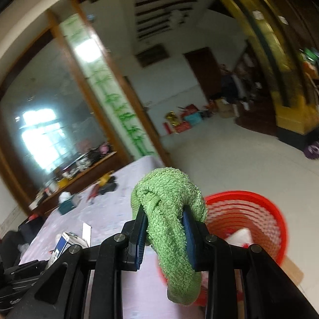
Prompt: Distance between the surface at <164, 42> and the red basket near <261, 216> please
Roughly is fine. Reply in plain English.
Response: Straight-line distance, the surface at <164, 42> to the red basket near <261, 216>: 4981 mm.

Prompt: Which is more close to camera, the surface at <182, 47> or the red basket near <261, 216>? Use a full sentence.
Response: Of the surface at <182, 47> and the red basket near <261, 216>, the lower depth value goes to the red basket near <261, 216>.

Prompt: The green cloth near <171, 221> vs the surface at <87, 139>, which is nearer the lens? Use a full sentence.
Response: Of the green cloth near <171, 221> and the surface at <87, 139>, the one in front from the camera's view is the green cloth near <171, 221>.

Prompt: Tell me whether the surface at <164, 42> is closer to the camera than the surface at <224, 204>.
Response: no

